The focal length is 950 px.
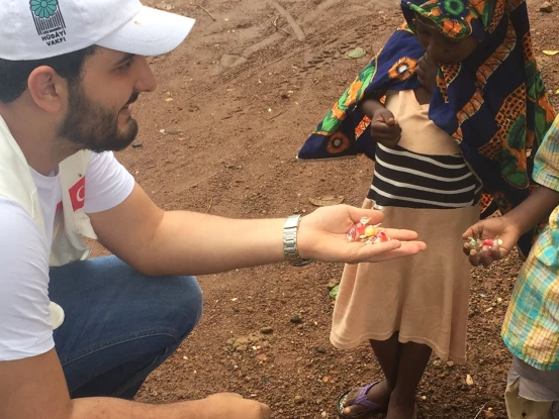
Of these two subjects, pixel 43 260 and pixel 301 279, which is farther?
pixel 301 279

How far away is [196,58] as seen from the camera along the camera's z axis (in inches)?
217

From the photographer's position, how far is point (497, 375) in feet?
10.5

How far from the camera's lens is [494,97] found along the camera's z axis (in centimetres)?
242

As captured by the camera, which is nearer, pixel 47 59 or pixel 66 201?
pixel 47 59

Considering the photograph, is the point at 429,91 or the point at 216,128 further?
the point at 216,128

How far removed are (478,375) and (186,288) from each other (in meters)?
1.06

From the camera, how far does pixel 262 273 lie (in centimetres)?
387

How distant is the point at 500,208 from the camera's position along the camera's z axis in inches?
104

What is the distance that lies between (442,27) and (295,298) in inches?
64.2

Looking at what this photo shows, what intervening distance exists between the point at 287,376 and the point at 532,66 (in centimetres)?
141

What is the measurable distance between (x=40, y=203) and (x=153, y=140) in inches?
98.5

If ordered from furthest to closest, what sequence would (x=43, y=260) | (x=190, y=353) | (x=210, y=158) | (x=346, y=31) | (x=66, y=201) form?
(x=346, y=31)
(x=210, y=158)
(x=190, y=353)
(x=66, y=201)
(x=43, y=260)

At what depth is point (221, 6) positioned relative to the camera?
600 cm

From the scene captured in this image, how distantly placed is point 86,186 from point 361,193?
6.00 ft

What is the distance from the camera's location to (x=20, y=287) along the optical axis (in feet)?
6.59

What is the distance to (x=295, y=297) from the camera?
369 centimetres

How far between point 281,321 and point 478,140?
4.57 ft

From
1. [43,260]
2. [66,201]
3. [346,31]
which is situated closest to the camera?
[43,260]

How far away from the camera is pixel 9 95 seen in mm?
2167

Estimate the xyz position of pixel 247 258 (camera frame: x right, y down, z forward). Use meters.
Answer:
(-0.09, 0.14, 2.71)

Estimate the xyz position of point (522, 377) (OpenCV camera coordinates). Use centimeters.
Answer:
(61, 42, 237)

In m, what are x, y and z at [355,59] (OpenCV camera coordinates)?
(0.42, -0.83, 5.28)
